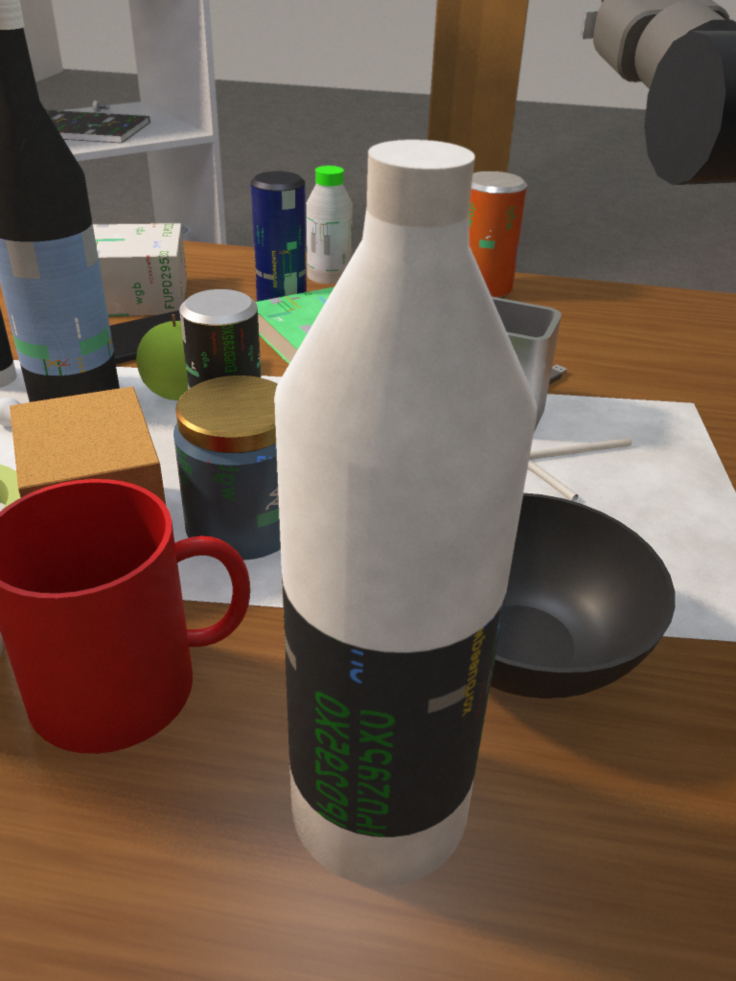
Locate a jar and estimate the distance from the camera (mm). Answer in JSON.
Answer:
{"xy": [230, 463], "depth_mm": 511}

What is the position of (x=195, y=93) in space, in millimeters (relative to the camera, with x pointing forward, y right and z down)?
(1539, -317, -728)

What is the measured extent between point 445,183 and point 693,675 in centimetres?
36.9

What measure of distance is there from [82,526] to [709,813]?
0.358m

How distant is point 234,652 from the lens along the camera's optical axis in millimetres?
497

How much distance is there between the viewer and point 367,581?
27.6 centimetres

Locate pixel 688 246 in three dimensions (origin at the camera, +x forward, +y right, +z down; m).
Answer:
(2.844, 1.086, -0.826)

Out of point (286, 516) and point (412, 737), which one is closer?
point (286, 516)

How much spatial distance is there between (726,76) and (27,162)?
47.5cm

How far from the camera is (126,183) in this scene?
322.6 centimetres

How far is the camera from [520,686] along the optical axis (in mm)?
430

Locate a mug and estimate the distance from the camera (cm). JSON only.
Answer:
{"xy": [113, 632], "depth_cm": 39.4}

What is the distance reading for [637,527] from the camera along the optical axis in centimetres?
60.5

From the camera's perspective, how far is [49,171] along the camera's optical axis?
23.50 inches

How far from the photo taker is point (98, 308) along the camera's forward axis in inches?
26.50

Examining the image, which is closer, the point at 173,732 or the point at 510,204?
the point at 173,732

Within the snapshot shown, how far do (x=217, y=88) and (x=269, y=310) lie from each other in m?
4.427

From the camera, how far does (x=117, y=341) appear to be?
2.623ft
